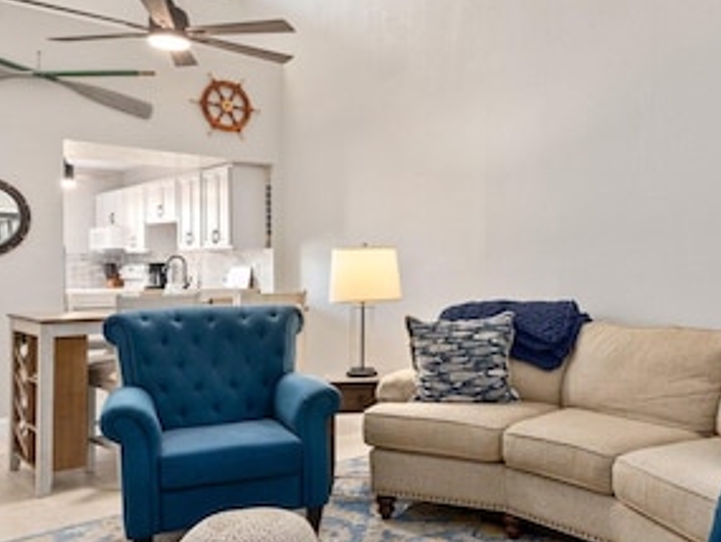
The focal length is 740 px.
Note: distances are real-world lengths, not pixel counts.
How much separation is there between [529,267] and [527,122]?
0.83 m

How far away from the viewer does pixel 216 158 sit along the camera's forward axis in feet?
20.3

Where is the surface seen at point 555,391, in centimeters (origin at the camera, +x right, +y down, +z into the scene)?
(95, 58, 345)

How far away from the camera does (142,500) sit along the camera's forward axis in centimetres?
288

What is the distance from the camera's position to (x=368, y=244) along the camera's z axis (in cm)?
533

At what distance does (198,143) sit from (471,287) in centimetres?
270

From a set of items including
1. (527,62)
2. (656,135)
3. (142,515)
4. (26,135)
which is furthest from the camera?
(26,135)

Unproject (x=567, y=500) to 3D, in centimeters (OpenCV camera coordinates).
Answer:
(80, 87, 274)

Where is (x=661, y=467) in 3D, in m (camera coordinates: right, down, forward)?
(1.01, 0.66, 2.33)

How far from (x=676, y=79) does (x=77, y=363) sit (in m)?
3.39

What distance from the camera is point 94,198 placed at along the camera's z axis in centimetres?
917

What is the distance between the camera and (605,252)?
3687 millimetres

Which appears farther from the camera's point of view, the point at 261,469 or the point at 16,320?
the point at 16,320

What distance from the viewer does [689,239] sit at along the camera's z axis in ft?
10.9

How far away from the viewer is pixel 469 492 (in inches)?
121

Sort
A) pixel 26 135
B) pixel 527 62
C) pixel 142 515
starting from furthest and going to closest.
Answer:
pixel 26 135, pixel 527 62, pixel 142 515

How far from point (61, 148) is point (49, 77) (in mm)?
471

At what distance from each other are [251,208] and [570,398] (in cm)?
374

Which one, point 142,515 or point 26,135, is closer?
point 142,515

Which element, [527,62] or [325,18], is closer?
[527,62]

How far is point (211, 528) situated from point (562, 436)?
4.22ft

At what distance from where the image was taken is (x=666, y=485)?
88.4 inches

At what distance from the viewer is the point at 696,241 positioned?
10.8ft
